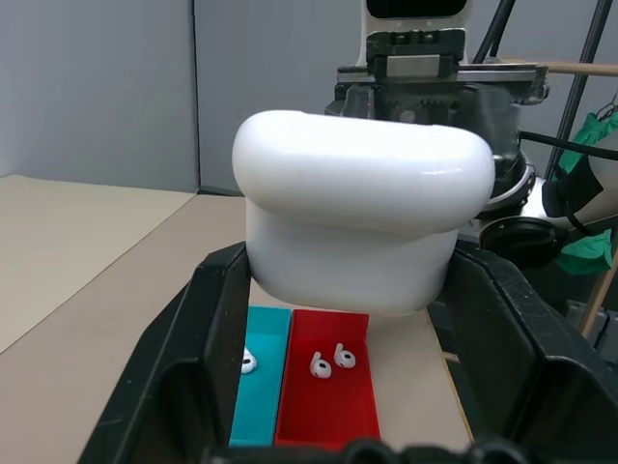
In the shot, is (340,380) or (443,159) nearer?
(443,159)

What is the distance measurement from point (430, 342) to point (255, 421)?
7.02 inches

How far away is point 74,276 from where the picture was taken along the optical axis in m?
0.45

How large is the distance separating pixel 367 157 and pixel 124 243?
54.5 cm

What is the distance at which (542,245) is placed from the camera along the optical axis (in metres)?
0.32

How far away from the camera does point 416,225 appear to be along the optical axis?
0.245ft

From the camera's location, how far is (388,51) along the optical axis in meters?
0.15

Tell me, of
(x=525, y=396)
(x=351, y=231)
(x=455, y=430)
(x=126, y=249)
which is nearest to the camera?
(x=525, y=396)

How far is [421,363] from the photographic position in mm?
330

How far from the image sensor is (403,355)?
34.0 cm

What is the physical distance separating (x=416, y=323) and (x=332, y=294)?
1.037 ft

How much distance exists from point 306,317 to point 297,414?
0.10 m

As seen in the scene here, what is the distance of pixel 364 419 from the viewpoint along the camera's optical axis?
27.5cm

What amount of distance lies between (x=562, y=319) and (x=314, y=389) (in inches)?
10.37

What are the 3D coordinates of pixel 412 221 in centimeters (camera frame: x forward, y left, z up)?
(7.4, -2.0, 0.2)

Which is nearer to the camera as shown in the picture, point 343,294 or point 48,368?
point 343,294

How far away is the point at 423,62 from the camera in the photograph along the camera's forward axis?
143 mm

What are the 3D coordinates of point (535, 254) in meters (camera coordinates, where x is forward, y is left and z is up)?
(0.328, -0.197, -0.018)

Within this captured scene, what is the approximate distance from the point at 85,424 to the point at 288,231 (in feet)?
0.88

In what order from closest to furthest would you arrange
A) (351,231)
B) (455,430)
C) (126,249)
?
(351,231) → (455,430) → (126,249)

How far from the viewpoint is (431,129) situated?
2.97 inches

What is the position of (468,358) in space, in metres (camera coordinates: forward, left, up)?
(0.079, -0.033, -0.026)

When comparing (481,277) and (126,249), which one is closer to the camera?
(481,277)
